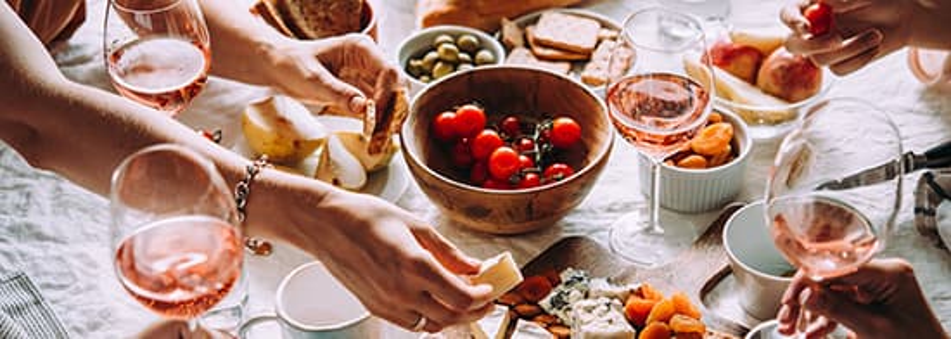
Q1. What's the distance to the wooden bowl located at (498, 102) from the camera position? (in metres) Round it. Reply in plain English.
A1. Estimated at 1.8 metres.

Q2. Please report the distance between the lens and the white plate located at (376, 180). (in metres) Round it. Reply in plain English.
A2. Looks like 1.8 metres.

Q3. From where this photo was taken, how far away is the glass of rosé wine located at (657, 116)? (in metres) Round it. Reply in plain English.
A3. It's 1.6 metres away.

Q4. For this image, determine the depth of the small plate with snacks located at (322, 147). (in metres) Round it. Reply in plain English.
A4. Its depth is about 1.8 metres.

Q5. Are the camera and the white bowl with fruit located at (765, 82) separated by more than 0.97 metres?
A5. yep

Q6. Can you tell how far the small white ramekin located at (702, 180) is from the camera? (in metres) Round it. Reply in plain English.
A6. Maybe 1.7 metres.

